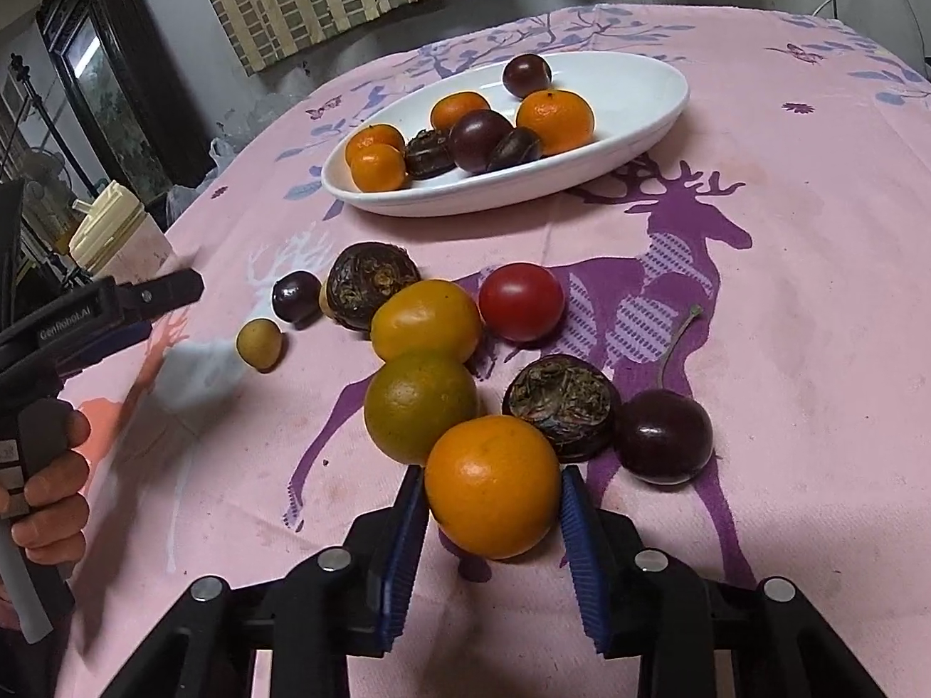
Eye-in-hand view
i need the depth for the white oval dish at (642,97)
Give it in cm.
about 25.7 centimeters
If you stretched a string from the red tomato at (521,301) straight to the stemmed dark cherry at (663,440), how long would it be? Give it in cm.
about 7.2 centimeters
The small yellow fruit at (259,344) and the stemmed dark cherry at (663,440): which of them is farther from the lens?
the small yellow fruit
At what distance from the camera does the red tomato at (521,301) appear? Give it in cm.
about 15.5 centimeters
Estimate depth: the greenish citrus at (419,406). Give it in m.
about 0.127 meters
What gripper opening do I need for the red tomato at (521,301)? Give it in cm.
about 3.2 centimeters
